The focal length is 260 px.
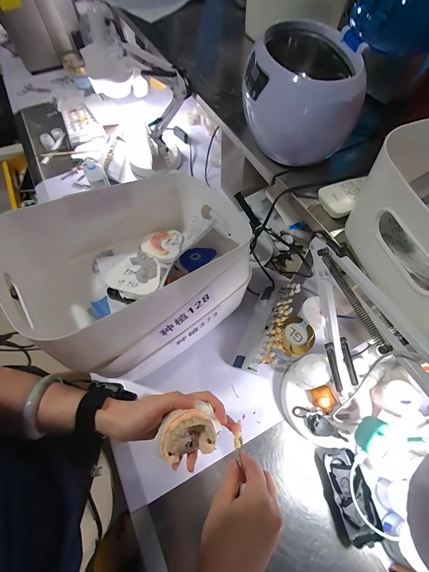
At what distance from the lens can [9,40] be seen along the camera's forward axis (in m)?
1.235

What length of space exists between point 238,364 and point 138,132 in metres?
1.008

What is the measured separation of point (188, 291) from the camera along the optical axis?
0.323 m

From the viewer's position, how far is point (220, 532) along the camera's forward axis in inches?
9.07

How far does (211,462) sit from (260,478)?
0.187 m

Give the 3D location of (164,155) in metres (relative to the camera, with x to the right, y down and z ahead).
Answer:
(-0.144, -0.376, 0.753)

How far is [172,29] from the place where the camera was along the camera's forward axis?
2.404 ft

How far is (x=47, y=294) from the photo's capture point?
1.261 feet

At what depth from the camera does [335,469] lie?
402 mm

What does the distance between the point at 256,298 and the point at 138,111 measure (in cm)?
87.3

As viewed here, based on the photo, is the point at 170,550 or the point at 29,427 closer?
the point at 29,427

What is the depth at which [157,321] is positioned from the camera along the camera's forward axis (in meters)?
0.325

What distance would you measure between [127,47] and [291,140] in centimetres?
52.8

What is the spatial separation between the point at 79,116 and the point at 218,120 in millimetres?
503

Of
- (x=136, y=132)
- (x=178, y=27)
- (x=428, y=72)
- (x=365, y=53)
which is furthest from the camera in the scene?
(x=136, y=132)

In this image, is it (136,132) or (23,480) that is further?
(136,132)

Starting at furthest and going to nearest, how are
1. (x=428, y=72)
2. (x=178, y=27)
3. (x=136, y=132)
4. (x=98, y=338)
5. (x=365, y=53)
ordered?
(x=136, y=132)
(x=178, y=27)
(x=428, y=72)
(x=365, y=53)
(x=98, y=338)

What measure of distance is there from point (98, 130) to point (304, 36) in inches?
28.77

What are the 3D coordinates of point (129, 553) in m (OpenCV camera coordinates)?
(-0.164, 0.515, 0.506)

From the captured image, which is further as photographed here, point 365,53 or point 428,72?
point 428,72

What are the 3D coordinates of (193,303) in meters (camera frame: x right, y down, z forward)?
(-0.029, 0.023, 0.355)

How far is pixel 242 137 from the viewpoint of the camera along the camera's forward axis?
0.450 m

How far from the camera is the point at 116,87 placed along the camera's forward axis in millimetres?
730
